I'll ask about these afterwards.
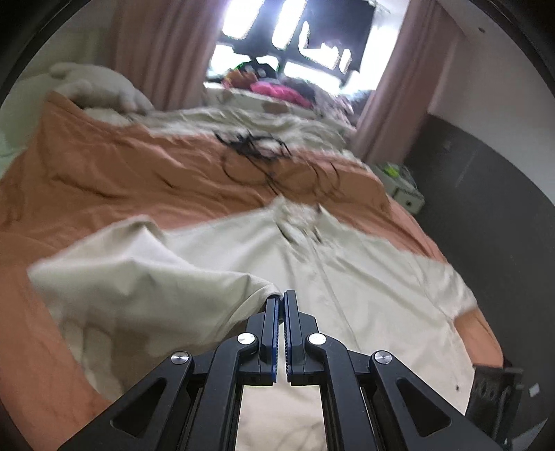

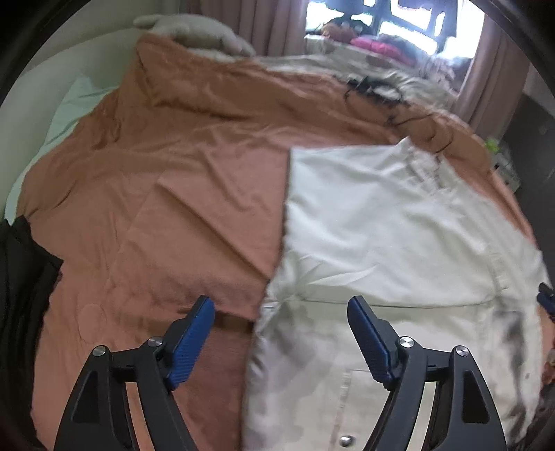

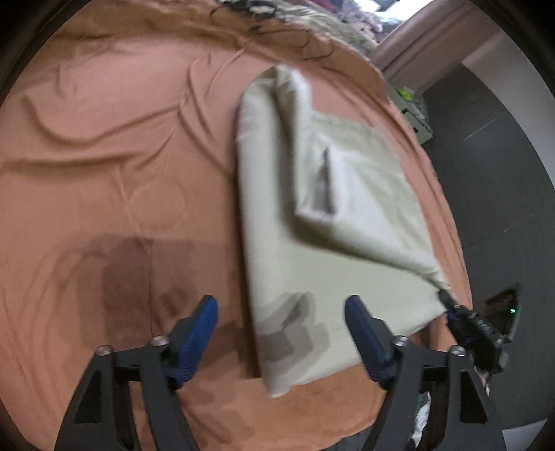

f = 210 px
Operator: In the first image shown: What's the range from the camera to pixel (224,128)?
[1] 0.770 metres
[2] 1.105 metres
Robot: 1
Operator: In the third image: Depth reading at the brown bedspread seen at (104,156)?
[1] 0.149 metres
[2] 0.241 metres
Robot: 1
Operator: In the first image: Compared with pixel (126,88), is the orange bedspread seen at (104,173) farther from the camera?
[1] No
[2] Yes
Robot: 1
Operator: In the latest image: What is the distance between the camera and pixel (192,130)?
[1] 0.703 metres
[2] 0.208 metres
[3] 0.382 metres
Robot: 2
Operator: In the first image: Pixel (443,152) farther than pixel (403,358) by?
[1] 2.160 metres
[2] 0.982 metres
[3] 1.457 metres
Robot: 2
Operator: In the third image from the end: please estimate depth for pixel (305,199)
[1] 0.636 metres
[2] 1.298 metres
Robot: 1
